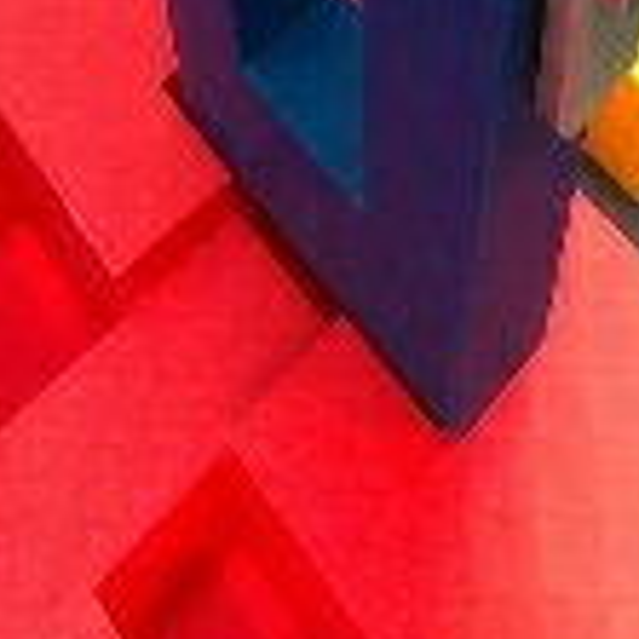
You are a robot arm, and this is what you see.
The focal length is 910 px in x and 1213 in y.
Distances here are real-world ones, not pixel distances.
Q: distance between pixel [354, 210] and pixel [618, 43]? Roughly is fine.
7 cm
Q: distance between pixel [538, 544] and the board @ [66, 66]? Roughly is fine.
15 cm
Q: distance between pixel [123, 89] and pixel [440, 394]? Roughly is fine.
11 cm
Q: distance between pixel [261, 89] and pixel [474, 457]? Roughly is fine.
8 cm
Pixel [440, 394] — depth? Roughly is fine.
19 cm
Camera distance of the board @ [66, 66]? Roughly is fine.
24 cm
